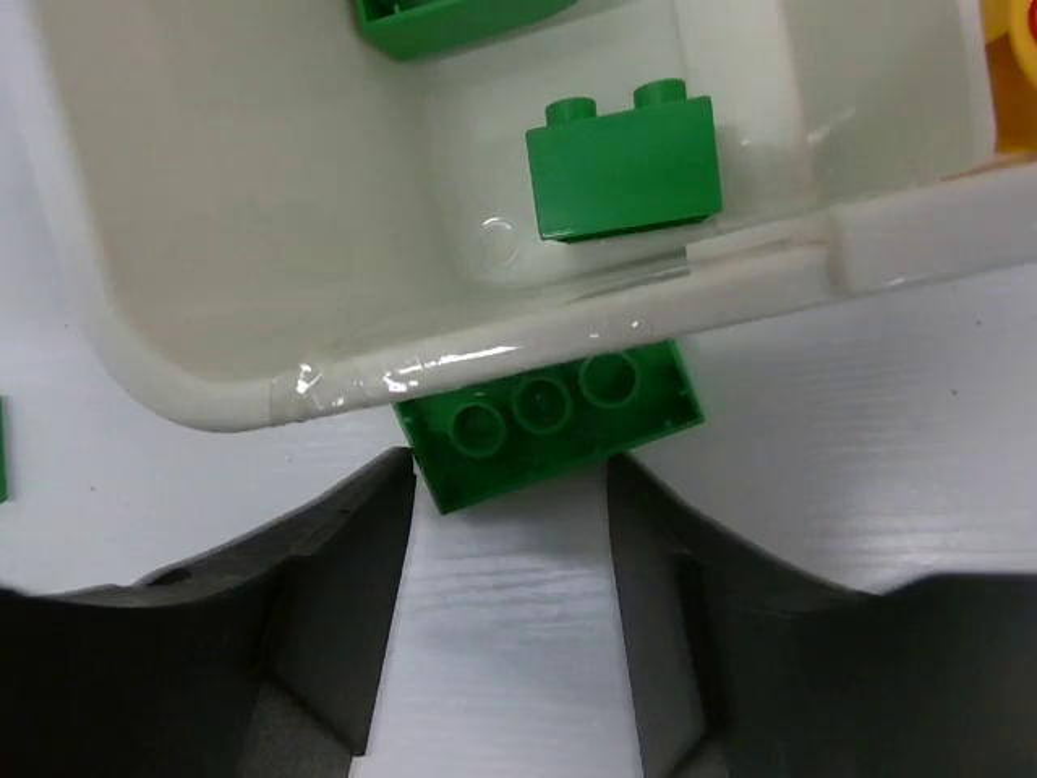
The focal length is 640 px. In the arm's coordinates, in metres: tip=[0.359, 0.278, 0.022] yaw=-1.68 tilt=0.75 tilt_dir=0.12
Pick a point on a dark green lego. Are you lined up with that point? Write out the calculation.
Dark green lego: at (491, 438)
Spot straight below the gripper: (507, 465)
Offset right in the image ≈ 0.002 m
Offset up in the image ≈ 0.011 m
Image right, in the arm's axes = (cos(yaw), sin(yaw)) = (cos(-1.68), sin(-1.68)) = (-0.109, -0.994)
Image up, in the arm's axes = (-sin(yaw), cos(yaw)) = (0.994, -0.109)
Move = offset right · image right + offset up · image up = 0.002 · (-0.109, -0.994) + 0.011 · (0.994, -0.109) = (0.011, -0.003) m
Target = tip + move = (0.359, 0.278) + (0.011, -0.003) = (0.370, 0.275) m
Length of the move = √(0.011² + (-0.003)²) = 0.011 m
Lined up (within 0.02 m)? 0.011 < 0.02, so yes
